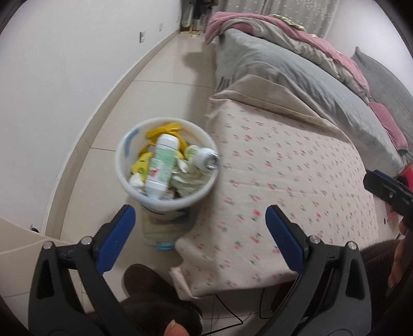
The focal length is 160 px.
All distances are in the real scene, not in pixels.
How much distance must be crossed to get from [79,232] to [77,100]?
50.0cm

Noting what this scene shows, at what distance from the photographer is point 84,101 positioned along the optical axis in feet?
1.638

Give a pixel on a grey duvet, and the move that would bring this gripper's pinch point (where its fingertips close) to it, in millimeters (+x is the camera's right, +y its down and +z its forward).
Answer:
[296, 77], offset (261, -264, 194)

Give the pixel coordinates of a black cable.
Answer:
(241, 321)

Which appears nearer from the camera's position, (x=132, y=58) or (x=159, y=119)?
(x=159, y=119)

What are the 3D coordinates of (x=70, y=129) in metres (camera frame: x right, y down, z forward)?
(-0.496, -0.128, 0.448)

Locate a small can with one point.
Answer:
[204,156]

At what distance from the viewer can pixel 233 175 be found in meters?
0.259

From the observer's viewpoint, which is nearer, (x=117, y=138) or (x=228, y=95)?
(x=228, y=95)

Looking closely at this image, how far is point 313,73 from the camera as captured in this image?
0.496m

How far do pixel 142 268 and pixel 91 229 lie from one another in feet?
0.776

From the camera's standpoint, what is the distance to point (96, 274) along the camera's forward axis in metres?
0.041

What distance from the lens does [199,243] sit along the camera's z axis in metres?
0.249

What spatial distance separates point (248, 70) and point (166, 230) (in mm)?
456

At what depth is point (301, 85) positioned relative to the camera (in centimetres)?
33.0

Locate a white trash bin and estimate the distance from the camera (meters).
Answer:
[121, 157], 0.262 meters

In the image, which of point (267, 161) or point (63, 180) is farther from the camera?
point (63, 180)

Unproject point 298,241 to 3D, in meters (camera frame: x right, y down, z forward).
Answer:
(0.050, 0.040, 0.063)

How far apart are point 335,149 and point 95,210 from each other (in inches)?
33.02

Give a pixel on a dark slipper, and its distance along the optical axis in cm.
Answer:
(149, 289), 30.0 cm

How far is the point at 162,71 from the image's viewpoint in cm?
102.8

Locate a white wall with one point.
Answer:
(65, 77)

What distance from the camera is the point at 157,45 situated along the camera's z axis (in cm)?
116.9
